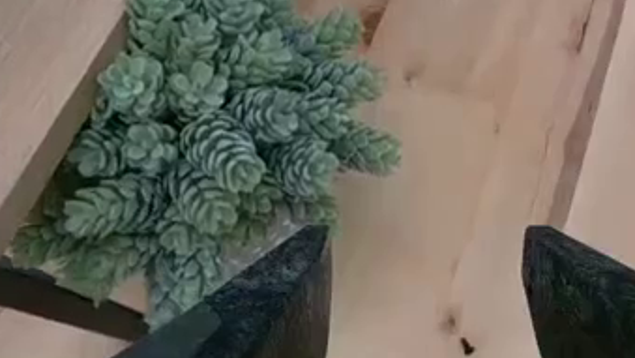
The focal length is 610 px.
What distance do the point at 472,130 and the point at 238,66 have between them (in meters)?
0.152

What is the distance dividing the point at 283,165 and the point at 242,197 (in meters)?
0.017

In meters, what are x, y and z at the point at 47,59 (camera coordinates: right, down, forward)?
(-0.084, -0.038, 0.198)

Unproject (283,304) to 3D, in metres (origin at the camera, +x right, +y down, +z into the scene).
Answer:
(-0.004, 0.015, 0.074)

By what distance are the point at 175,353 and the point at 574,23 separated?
1.063 ft

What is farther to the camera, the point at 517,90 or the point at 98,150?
the point at 517,90

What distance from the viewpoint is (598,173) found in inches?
11.50

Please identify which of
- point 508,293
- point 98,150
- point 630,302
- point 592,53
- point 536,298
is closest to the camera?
point 630,302

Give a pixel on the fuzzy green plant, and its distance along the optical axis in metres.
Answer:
(214, 143), 0.194 metres

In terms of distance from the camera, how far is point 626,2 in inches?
12.75

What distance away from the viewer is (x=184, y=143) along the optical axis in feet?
0.645

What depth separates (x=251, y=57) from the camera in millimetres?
210

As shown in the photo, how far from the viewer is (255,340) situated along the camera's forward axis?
6.6 centimetres

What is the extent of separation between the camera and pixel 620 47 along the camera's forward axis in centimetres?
31.4

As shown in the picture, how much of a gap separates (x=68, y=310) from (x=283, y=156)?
0.278 feet

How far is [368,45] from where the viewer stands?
1.140ft

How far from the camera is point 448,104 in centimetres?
32.4

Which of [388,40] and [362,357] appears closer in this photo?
[362,357]
